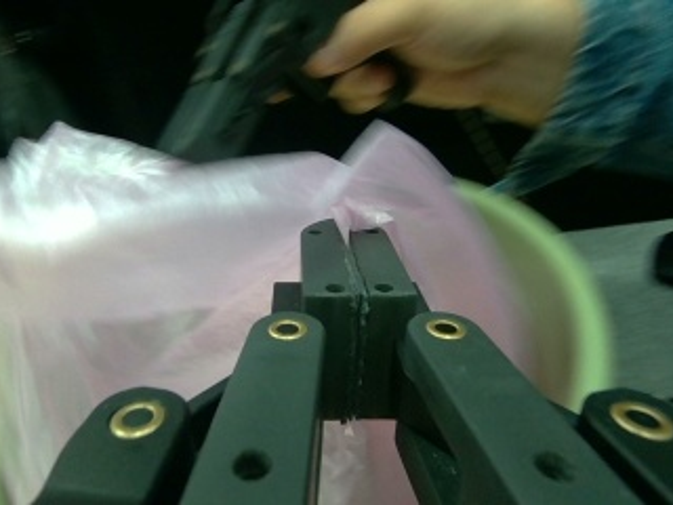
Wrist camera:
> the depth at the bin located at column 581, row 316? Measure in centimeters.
14.2cm
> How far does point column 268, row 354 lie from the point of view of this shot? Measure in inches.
2.7in
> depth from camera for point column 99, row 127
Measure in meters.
1.423m
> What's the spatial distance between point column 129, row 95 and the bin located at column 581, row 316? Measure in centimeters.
144.6cm
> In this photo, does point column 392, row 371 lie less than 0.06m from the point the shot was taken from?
No
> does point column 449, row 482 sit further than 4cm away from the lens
Yes
